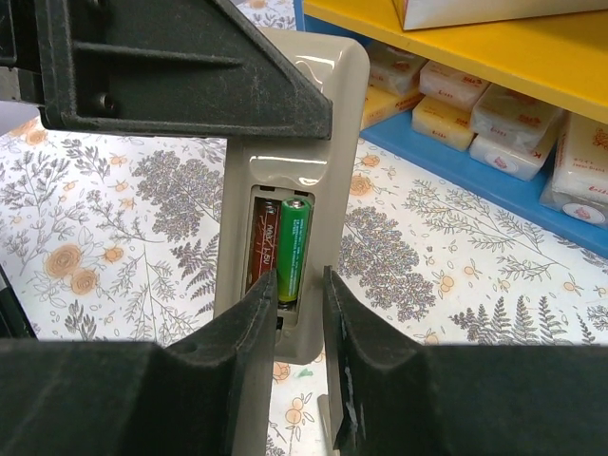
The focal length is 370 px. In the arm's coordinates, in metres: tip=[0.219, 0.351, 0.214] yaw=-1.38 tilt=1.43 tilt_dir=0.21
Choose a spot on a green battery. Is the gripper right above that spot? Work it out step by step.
Green battery: pixel (294, 208)
Going straight down, the gripper lands at: (300, 280)
Gap right in the image: about 0.001 m
Gap up in the image: about 0.015 m
Image right, in the arm's axes = (cos(yaw), sin(yaw)) = (cos(-1.38), sin(-1.38)) = (0.190, -0.982)
Image up, in the arm's axes = (-sin(yaw), cos(yaw)) = (0.982, 0.190)
Move = gap right * image right + gap up * image up = 0.001 * (0.190, -0.982) + 0.015 * (0.982, 0.190) = (0.015, 0.002) m
Goal = tip + move = (0.219, 0.351) + (0.015, 0.002) = (0.234, 0.353) m
Distance to move = sqrt(0.015^2 + 0.002^2) = 0.015 m
Lined up (within 0.02 m)? 0.015 < 0.02, so yes
